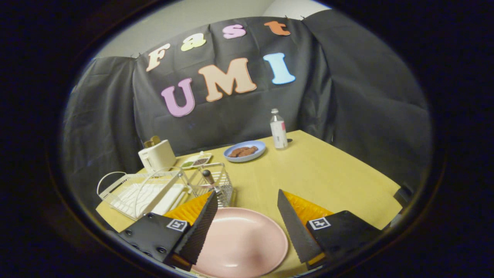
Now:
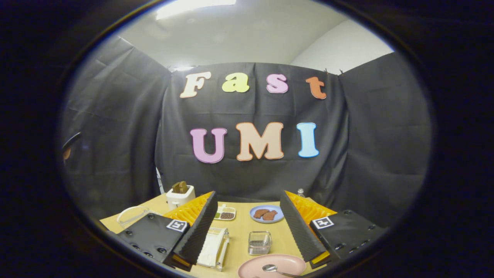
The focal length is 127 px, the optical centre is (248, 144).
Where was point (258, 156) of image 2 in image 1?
[228, 92]
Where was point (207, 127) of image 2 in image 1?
[174, 83]
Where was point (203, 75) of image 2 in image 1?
[163, 47]
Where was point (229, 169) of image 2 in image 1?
[203, 114]
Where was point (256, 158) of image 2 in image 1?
[227, 95]
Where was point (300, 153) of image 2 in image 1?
[274, 80]
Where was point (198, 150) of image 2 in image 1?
[171, 107]
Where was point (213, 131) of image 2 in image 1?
[179, 84]
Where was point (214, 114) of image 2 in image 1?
[177, 71]
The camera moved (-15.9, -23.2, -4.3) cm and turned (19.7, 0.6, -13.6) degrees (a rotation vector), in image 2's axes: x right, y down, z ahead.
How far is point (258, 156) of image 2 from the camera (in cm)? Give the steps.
Match in image 1: (228, 92)
Lens distortion: too large to triangulate
Estimated depth ~ 93.8 cm
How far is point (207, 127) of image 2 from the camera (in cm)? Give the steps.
Match in image 1: (174, 83)
Lens distortion: too large to triangulate
Estimated depth ~ 97.0 cm
